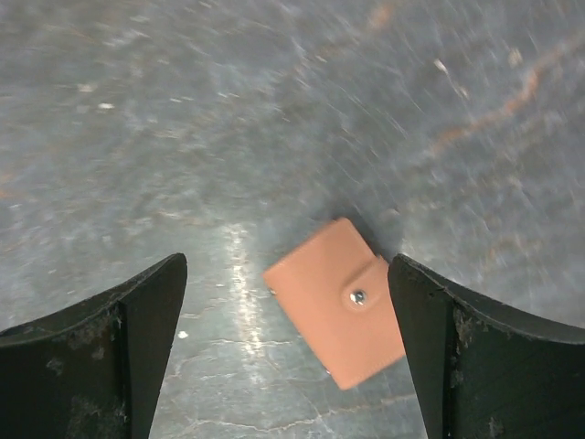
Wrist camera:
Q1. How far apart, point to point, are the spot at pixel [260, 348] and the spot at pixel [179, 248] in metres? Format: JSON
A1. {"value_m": 0.10}

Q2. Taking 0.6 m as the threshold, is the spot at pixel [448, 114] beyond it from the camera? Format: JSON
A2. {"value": false}

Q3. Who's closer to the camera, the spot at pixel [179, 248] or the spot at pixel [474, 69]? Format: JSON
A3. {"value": "spot at pixel [474, 69]"}

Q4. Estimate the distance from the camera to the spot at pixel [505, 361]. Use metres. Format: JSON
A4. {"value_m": 0.07}

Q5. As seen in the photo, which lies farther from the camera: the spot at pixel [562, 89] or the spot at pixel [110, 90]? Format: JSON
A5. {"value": "spot at pixel [110, 90]"}

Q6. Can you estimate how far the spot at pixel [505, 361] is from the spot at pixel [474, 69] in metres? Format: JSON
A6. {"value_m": 0.24}

